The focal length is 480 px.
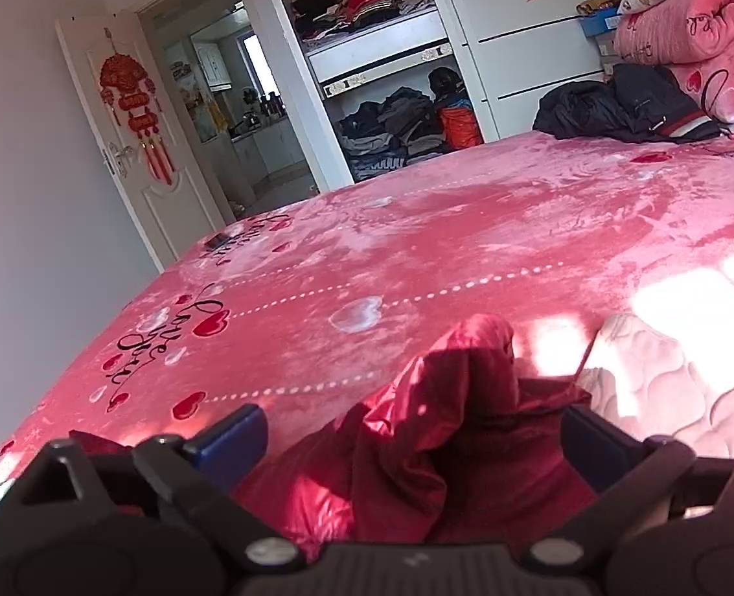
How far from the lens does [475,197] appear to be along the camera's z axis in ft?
2.916

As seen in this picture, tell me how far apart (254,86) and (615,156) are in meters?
5.774

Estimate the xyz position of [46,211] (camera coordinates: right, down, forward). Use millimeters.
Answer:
(-1443, -377, 1790)

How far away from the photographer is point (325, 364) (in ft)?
1.817

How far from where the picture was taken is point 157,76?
2.570m

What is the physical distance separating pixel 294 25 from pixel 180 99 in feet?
3.644

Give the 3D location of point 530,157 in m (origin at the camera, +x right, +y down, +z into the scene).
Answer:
(0.356, -0.312, 0.996)

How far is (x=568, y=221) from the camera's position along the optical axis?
2.076 feet

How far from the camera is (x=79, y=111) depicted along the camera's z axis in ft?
6.752

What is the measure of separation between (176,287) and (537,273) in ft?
3.020

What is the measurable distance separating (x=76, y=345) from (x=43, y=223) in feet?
1.815

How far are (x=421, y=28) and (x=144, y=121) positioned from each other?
62.97 inches

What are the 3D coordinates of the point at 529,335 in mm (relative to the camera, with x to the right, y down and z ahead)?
(157, 37, 450)

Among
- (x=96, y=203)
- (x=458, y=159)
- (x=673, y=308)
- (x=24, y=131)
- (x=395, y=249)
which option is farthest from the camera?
(x=96, y=203)

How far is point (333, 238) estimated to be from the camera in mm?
979

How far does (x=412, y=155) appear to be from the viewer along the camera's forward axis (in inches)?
90.08

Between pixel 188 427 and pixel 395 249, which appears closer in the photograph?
pixel 188 427

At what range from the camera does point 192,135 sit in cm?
285.6

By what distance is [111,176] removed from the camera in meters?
2.241

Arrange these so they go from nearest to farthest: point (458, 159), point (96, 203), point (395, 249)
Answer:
point (395, 249) < point (458, 159) < point (96, 203)

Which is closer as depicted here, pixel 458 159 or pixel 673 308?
pixel 673 308

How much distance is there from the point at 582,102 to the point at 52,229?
2.083 meters

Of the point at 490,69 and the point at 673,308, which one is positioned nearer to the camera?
the point at 673,308
